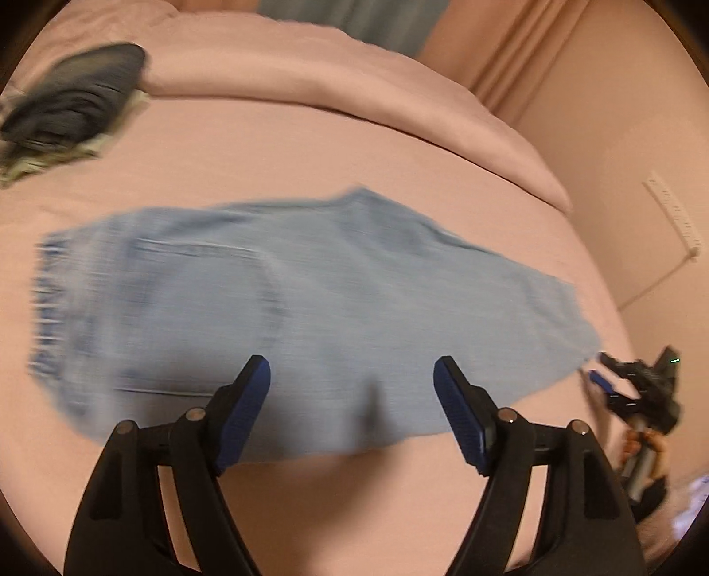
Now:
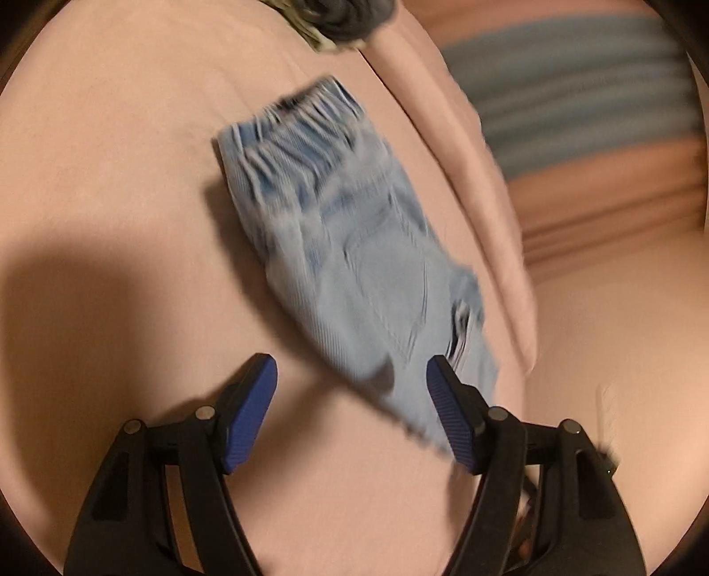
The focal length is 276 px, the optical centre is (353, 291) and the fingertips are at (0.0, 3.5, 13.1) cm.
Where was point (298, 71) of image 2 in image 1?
[80, 205]
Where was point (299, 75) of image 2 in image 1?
[81, 209]
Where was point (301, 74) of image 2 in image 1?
[83, 207]
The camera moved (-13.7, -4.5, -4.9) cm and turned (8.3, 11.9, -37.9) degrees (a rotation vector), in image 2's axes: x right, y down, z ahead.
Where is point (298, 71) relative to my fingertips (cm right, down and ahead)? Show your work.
In image 1: (80, 205)
Lens distortion: too large to triangulate
Depth by eye ≈ 14.4 cm
Right of the camera ≈ -3.8 cm
Down from the camera ≈ -15.4 cm
From the fingertips = (right, down, depth) - fingertips = (-3.8, -15.4, 14.4) - (0.0, 3.5, 13.1) = (-3.8, -18.9, 1.3) cm
If I closed now, would that point be between the fingertips? no
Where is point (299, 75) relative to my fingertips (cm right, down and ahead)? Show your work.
In image 1: (81, 209)
Lens distortion: too large to triangulate
Depth by eye ≈ 14.4 cm
Right of the camera ≈ -3.7 cm
Down from the camera ≈ -15.0 cm
From the fingertips = (right, down, depth) - fingertips = (-3.7, -15.0, 14.4) - (0.0, 3.5, 13.1) = (-3.7, -18.5, 1.3) cm
If I closed now, would that point be between the fingertips? no
